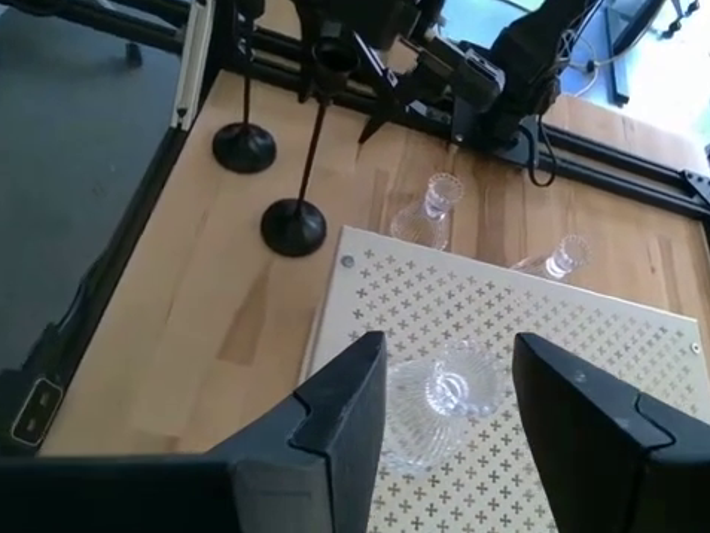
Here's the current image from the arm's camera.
Query: Depth to pixel column 706, row 419, please. Use feet. Digits only.
Result: 1.1
Query: Depth to pixel column 213, row 256, please. Use feet. Digits only.
Result: 1.6
Query: Depth to pixel column 2, row 119, please. Use feet. Digits only.
Result: 4.9
Query: Depth to pixel column 40, row 112, please. Use feet. Digits only.
Result: 5.0
Query: Depth to pixel column 73, row 311, please. Use feet. Digits only.
Result: 1.4
